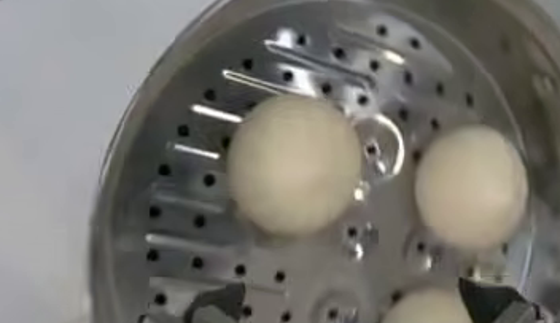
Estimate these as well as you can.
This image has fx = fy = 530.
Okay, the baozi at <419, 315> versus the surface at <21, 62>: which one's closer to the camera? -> the baozi at <419, 315>
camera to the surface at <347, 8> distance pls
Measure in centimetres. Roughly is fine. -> 32 centimetres
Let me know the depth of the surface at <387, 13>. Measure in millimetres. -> 325 millimetres
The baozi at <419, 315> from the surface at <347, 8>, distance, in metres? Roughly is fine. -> 0.19 metres
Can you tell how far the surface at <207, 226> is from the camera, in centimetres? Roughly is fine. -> 30 centimetres
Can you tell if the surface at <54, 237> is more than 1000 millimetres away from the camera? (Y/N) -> N
